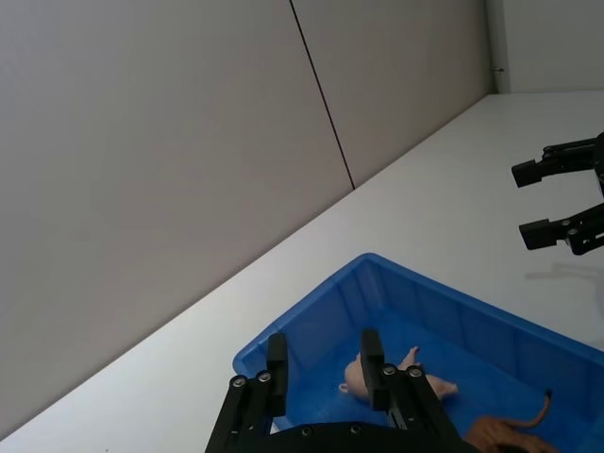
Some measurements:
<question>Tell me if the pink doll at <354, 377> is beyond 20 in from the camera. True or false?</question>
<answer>false</answer>
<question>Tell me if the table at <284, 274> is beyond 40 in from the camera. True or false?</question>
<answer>false</answer>
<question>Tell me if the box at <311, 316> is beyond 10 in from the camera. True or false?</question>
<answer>true</answer>
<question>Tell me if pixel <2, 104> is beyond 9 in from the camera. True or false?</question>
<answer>true</answer>
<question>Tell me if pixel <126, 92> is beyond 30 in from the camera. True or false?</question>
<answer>false</answer>
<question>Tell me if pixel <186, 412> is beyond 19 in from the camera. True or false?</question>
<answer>false</answer>
